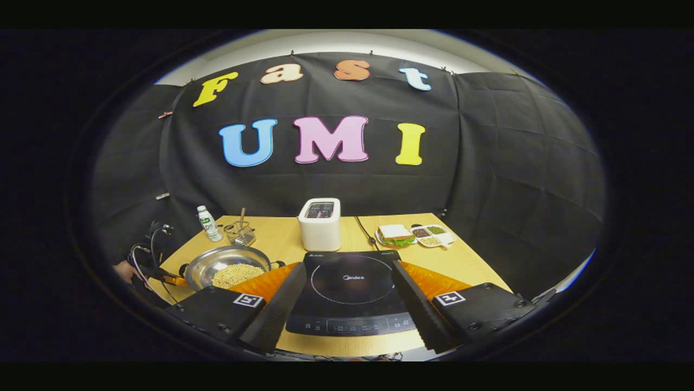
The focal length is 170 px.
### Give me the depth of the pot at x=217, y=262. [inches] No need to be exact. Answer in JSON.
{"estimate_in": 13}

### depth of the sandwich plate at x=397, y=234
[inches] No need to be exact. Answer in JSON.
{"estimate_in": 21}

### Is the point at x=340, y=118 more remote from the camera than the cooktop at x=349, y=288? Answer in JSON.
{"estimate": true}

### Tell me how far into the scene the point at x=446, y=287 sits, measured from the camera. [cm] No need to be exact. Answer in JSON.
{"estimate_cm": 8}

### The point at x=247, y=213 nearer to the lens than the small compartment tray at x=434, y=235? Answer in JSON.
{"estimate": false}

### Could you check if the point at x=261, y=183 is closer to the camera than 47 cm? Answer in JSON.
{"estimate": false}

